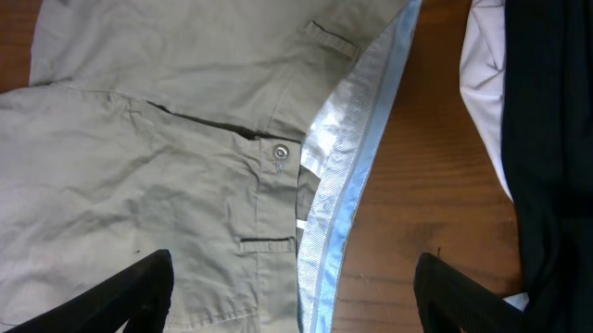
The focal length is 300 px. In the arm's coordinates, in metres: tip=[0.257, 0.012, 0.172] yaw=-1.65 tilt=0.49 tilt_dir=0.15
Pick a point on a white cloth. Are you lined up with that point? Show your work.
White cloth: pixel (483, 66)
Where the gripper would land: (319, 214)
Error right in the picture ≈ 0.140 m
Error up in the picture ≈ 0.129 m
Picture right, in the arm's axes = (cos(yaw), sin(yaw)) = (cos(-1.65), sin(-1.65)) = (-0.079, -0.997)
Picture up, in the arm's axes = (-sin(yaw), cos(yaw)) = (0.997, -0.079)
Move = error right * picture right + error up * picture up = 0.140 * (-0.079, -0.997) + 0.129 * (0.997, -0.079) = (0.118, -0.150) m
Goal = tip + move = (0.257, 0.012) + (0.118, -0.150) = (0.375, -0.138) m
Length of the move = sqrt(0.118^2 + (-0.150)^2) = 0.191 m
Lined up (within 0.02 m)? 0.191 >= 0.02, so no
